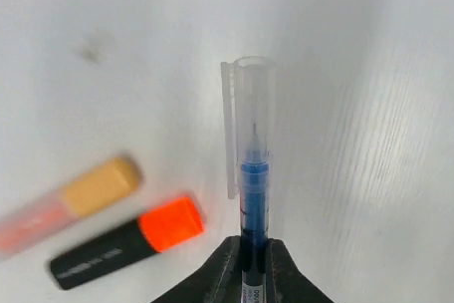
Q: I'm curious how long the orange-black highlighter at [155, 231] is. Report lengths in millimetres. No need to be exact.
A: 104 mm.
